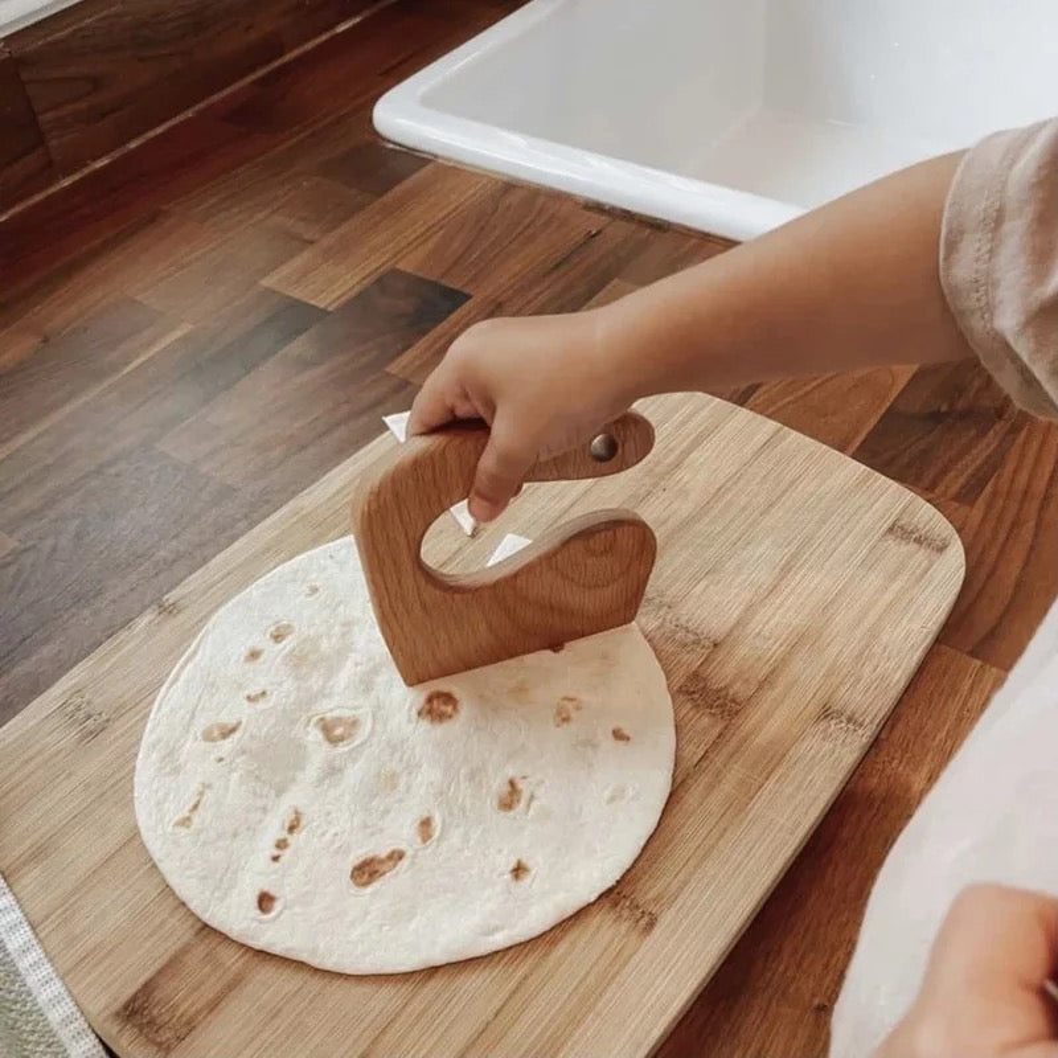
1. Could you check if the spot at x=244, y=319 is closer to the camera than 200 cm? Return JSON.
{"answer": true}
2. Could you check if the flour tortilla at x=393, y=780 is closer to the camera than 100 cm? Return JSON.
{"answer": true}
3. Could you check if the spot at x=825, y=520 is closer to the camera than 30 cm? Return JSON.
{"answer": false}
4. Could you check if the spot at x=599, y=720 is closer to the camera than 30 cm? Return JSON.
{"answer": false}
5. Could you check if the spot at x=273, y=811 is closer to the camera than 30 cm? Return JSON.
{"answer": false}
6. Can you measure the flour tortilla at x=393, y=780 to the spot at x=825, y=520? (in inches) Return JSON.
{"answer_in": 8.5}
